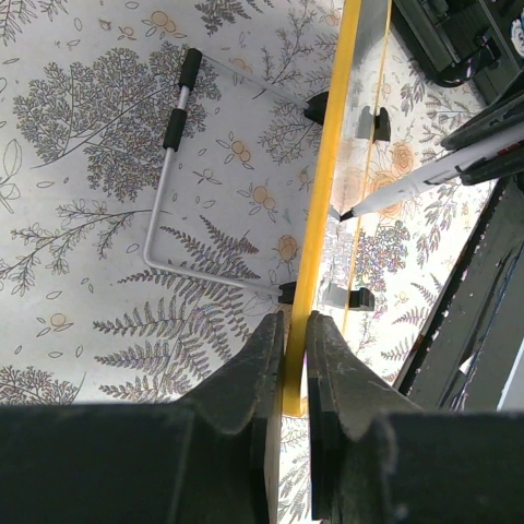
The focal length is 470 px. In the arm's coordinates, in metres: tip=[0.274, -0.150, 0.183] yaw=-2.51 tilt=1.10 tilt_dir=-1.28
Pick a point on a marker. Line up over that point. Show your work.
Marker: at (439, 171)
Where the gripper would land: (148, 325)
Offset right in the image ≈ 0.063 m
Offset up in the image ≈ 0.061 m
Image right, in the arm's axes = (cos(yaw), sin(yaw)) = (cos(-2.51), sin(-2.51)) = (-0.807, -0.590)
Image up, in the arm's axes = (-sin(yaw), cos(yaw)) = (0.590, -0.807)
Move = offset right · image right + offset up · image up = 0.063 · (-0.807, -0.590) + 0.061 · (0.590, -0.807) = (-0.015, -0.086) m
New position = tip + move = (0.274, -0.150) + (-0.015, -0.086) = (0.259, -0.236) m
Distance to move = √((-0.015)² + (-0.086)²) = 0.087 m
Lined up before moving (within 0.02 m)? 0.087 ≥ 0.02, so no
